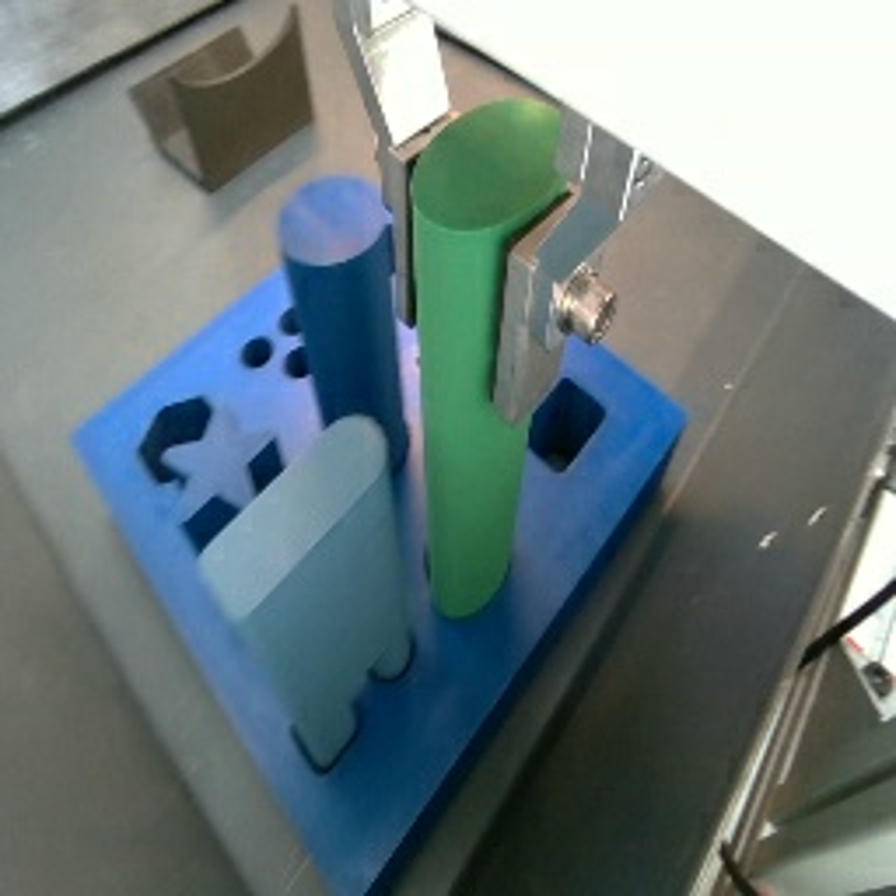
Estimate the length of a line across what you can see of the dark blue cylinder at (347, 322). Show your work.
True size ≈ 3.4 cm
Opposite edges: (301, 327), (392, 319)
Apparent size = √((392 - 301)² + (327 - 319)²) = 91 px
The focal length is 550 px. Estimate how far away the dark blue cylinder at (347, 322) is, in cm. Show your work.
Distance from the camera = focal length × true size / apparent size = 550 × 3.4 / 91 = 20.5 cm
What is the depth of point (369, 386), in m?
0.225
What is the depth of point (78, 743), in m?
0.233
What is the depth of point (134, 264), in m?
0.427
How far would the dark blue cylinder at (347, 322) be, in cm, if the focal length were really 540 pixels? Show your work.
Distance from the camera = focal length × true size / apparent size = 540 × 3.4 / 91 = 20.2 cm
